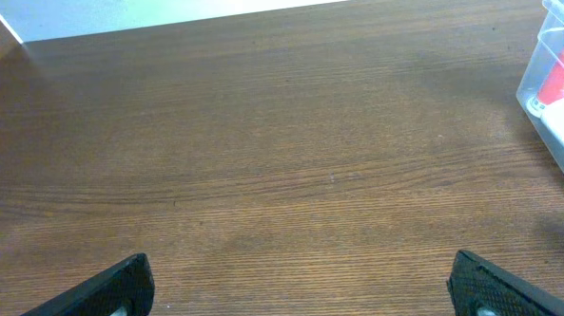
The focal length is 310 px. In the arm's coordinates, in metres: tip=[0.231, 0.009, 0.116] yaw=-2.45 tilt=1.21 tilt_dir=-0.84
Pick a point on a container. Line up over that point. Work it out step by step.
Container: pixel (560, 93)
Going straight down, the gripper lands: below the image
Offset right in the image ≈ 0.208 m
Offset up in the image ≈ 0.176 m
Image right, in the arm's axes = (cos(yaw), sin(yaw)) = (cos(-2.45), sin(-2.45)) = (-0.770, -0.638)
Image up, in the arm's axes = (-sin(yaw), cos(yaw)) = (0.638, -0.770)
Move = offset right · image right + offset up · image up = 0.208 · (-0.770, -0.638) + 0.176 · (0.638, -0.770) = (-0.048, -0.268) m
New position = tip + move = (0.231, 0.009) + (-0.048, -0.268) = (0.183, -0.259) m
Length of the move = √((-0.048)² + (-0.268)²) = 0.272 m
Lined up to begin with (within 0.02 m)? 0.272 ≥ 0.02, so no
